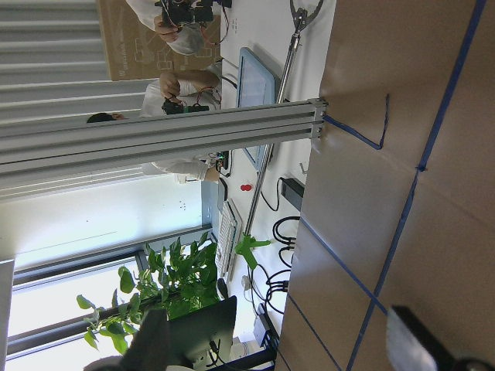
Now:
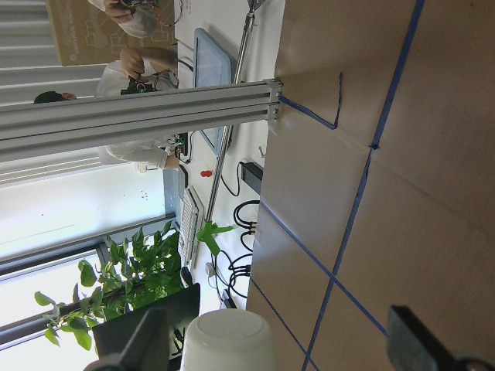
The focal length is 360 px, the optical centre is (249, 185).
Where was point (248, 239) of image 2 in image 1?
[286, 255]
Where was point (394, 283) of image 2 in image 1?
[439, 308]
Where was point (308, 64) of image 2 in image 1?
[353, 85]
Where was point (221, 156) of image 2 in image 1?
[262, 171]
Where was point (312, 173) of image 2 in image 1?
[355, 192]
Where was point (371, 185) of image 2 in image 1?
[417, 207]
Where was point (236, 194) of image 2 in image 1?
[275, 209]
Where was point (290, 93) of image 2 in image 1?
[335, 113]
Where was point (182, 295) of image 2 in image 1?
[218, 307]
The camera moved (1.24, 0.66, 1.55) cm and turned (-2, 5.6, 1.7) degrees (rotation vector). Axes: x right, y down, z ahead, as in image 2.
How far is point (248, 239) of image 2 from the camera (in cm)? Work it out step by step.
Same point in image 1: (286, 255)
Lens distortion: small
With the camera's turn undone = (286, 255) rotated by (2, -5.6, -1.7) degrees = (252, 241)
Parallax in x = 252 - 248 = 4 px, too small to triangulate
Depth ≈ 97.0 cm
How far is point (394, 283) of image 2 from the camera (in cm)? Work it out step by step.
Same point in image 1: (439, 308)
Lens distortion: small
With the camera's turn undone = (439, 308) rotated by (2, -5.6, -1.7) degrees = (397, 284)
Parallax in x = 397 - 394 = 3 px, too small to triangulate
Depth ≈ 49.8 cm
